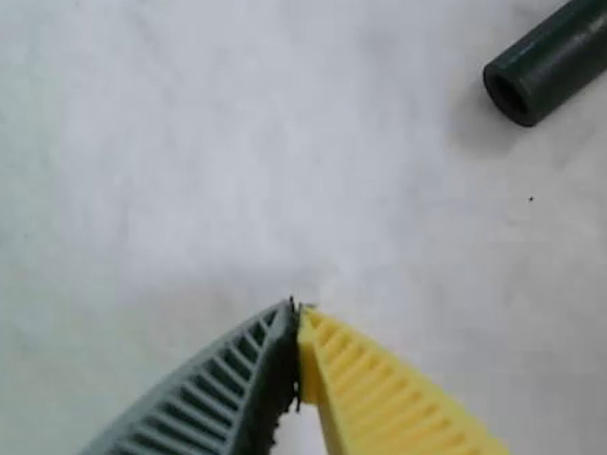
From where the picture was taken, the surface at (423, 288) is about 5.8 inches away.
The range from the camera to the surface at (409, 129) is 6.0 inches.
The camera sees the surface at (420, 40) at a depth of 6.1 inches.
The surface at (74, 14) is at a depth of 6.6 inches.
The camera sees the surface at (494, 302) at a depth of 5.7 inches.
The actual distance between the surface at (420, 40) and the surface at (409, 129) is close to 0.9 inches.
